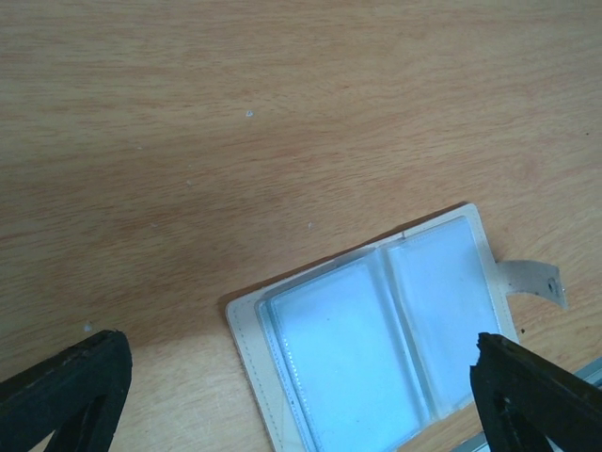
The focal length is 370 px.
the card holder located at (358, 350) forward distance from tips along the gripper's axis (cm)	6
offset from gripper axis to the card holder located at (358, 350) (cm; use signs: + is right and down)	[3, 6]
